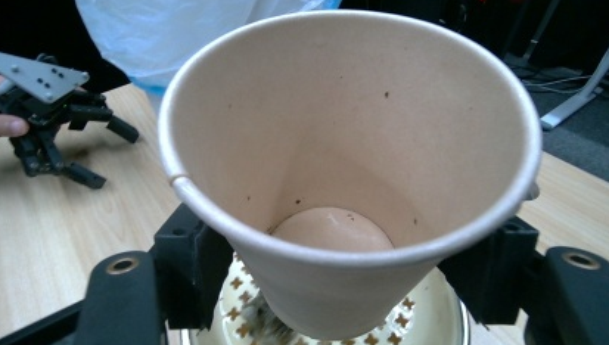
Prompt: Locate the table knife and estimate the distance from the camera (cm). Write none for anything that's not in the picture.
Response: none

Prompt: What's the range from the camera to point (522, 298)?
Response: 7.2 centimetres

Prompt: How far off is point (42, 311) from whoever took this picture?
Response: 28.6 centimetres

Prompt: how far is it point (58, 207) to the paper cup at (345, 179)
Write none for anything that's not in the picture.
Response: 38.0 centimetres

